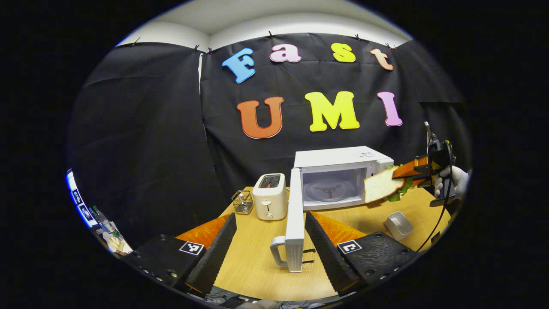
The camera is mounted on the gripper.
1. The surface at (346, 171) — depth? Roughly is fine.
Approximately 65 cm.
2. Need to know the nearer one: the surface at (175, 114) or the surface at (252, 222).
Going with the surface at (252, 222).
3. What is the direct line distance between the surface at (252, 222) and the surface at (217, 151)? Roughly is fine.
That's roughly 61 cm.
